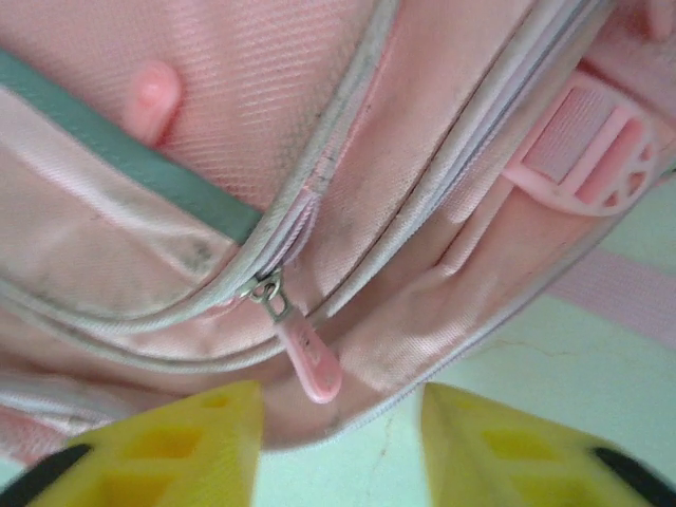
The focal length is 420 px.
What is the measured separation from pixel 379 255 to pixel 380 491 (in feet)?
0.479

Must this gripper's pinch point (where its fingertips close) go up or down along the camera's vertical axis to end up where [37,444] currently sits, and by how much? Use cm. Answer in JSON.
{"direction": "down", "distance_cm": 3.1}

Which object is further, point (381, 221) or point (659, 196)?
point (659, 196)

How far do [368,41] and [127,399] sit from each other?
0.132m

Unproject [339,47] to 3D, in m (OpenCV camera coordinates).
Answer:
(0.001, -0.049, 0.098)

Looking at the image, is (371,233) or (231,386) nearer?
(231,386)

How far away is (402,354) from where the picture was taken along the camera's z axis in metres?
0.121

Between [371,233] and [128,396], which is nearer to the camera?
[371,233]

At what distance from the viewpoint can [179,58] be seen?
0.108m

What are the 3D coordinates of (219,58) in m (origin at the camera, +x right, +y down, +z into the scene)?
(-0.030, -0.050, 0.105)

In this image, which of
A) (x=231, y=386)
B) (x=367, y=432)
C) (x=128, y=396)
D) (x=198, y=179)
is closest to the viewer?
(x=231, y=386)

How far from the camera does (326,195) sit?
113mm

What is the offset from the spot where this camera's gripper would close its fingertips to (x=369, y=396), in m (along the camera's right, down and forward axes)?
(0.009, 0.010, 0.032)

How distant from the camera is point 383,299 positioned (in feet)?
0.417

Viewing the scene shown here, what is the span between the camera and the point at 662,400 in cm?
17.0

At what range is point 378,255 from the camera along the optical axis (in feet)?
0.367

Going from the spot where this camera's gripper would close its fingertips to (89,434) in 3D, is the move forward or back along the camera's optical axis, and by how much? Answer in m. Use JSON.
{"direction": "back", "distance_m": 0.026}

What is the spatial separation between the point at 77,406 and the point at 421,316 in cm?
11.4

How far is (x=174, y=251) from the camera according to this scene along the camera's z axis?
113 millimetres

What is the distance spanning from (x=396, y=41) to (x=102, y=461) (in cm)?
10.4

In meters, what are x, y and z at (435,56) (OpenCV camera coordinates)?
(0.024, -0.047, 0.099)

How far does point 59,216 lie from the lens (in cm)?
12.2

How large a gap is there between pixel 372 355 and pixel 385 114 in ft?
0.224

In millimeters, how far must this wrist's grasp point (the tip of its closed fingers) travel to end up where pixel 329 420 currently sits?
41

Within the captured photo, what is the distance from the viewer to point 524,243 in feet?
0.382

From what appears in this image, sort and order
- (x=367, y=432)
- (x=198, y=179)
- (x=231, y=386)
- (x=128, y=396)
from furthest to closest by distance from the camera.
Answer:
(x=367, y=432)
(x=128, y=396)
(x=198, y=179)
(x=231, y=386)

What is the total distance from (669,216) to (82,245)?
8.30 inches
